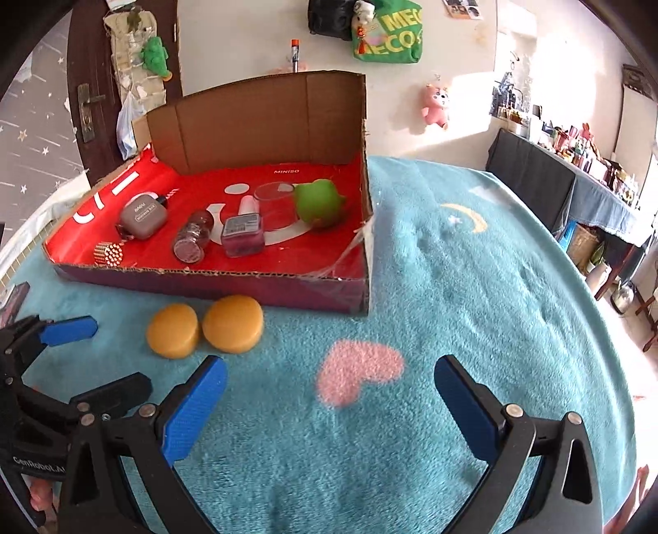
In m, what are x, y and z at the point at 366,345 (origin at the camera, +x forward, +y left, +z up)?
(0.145, -0.021, -0.036)

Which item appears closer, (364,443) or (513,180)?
(364,443)

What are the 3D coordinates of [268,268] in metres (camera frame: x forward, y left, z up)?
(0.187, 0.046, 0.013)

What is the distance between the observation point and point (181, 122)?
283mm

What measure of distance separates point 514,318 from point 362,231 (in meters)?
0.142

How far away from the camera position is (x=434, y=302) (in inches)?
6.52

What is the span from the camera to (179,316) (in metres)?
0.138

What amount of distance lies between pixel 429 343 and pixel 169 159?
0.460 m

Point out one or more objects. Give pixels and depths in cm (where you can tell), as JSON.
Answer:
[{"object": "teal blanket", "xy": [473, 288], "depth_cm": 17.5}, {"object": "pink heart", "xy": [357, 375], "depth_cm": 13.1}, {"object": "clear cup", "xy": [274, 205]}, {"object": "green toy", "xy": [318, 202], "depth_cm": 20.2}, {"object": "box", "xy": [230, 284], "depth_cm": 13.6}]

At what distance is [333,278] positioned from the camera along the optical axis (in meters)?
0.122

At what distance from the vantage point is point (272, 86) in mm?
251

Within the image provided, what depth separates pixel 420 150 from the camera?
121.3 centimetres

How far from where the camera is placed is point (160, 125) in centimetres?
28.2

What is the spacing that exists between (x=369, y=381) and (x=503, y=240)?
216 mm

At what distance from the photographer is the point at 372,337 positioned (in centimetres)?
14.9

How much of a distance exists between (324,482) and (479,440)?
72 mm

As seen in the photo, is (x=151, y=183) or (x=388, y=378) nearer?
(x=388, y=378)
